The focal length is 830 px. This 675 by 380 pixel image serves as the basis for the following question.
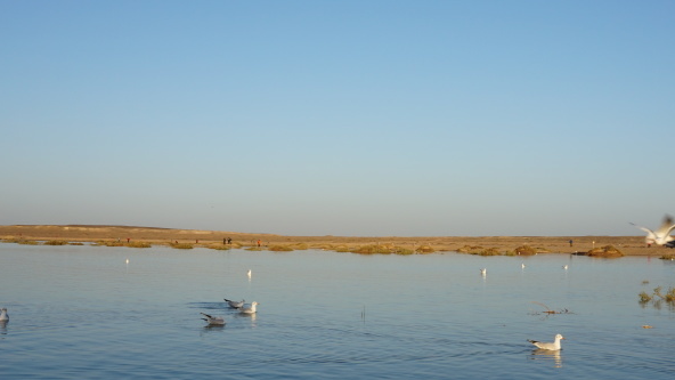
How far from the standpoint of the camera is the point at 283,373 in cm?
1568

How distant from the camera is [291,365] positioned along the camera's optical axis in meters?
16.6

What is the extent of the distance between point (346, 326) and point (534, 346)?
18.7ft

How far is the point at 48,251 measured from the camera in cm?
7418

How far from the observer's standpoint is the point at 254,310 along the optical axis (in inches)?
1011

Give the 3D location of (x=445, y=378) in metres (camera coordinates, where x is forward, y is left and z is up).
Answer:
(15.13, -2.00, -3.50)

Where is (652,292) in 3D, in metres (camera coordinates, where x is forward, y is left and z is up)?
(35.03, -13.80, -4.49)

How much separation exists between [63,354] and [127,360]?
5.61 ft

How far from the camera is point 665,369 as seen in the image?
16.1m

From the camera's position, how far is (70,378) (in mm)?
15084

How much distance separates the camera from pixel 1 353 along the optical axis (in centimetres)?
1804

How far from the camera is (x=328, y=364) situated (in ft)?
54.8

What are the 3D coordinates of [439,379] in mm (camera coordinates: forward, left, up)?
(15012, -1880, -3489)

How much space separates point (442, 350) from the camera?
60.8 ft
